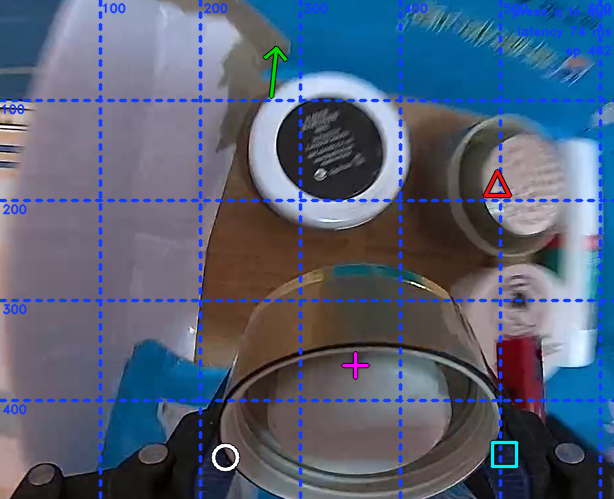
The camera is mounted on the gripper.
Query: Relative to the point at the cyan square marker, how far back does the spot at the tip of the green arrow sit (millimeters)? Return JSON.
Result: {"estimate_mm": 101}
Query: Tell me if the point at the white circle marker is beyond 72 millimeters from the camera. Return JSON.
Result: {"estimate": true}
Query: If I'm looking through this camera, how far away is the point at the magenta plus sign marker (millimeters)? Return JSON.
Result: {"estimate_mm": 91}
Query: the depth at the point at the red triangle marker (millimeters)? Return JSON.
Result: {"estimate_mm": 163}
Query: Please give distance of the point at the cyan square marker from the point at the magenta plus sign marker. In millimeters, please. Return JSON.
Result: {"estimate_mm": 43}
